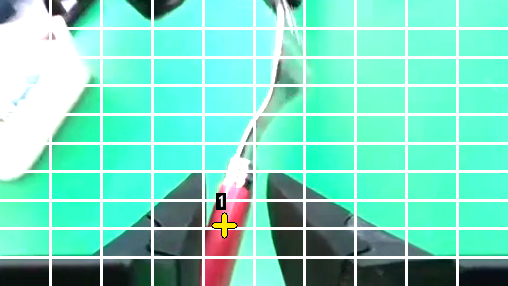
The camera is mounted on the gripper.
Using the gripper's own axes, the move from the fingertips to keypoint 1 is 0.005 metres left, 0.005 metres down and 0.013 metres back.
